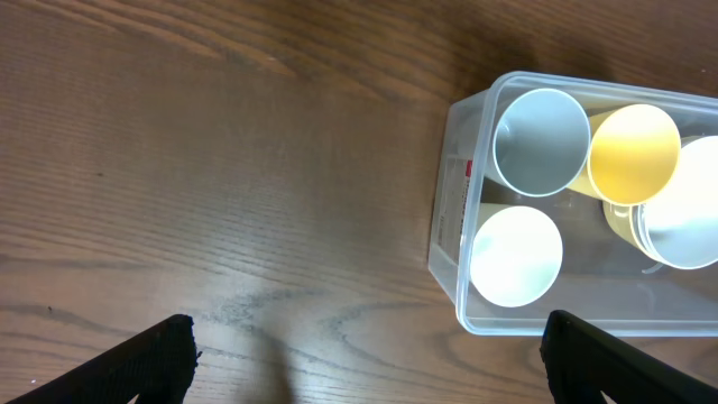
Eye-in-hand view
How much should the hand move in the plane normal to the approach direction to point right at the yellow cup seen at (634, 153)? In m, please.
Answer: 0.220 meters right, 0.020 meters down
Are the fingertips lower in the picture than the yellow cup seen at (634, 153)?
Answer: yes
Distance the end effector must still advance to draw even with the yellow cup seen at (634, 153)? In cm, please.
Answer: 20.9 centimeters
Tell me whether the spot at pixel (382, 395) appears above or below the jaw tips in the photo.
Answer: below
